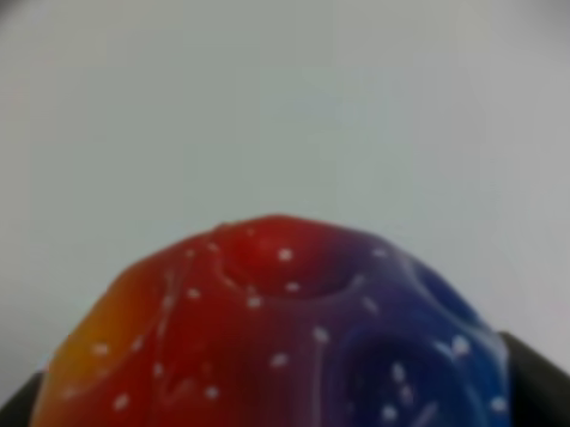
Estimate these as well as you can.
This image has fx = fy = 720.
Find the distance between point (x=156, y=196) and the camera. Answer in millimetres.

281 millimetres

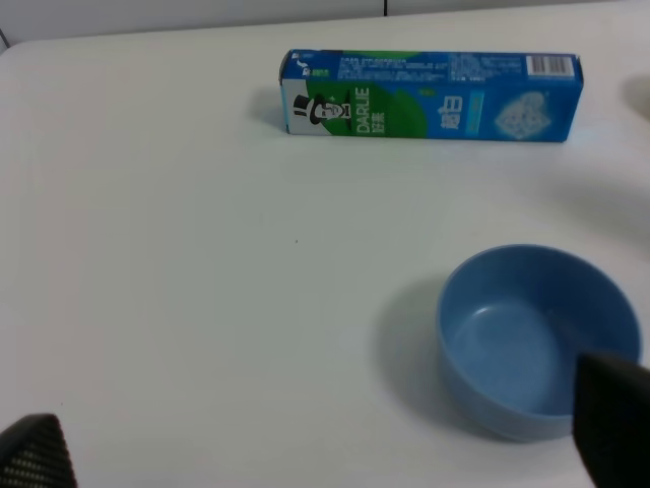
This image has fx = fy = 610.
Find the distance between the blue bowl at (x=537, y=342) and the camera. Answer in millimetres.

398 millimetres

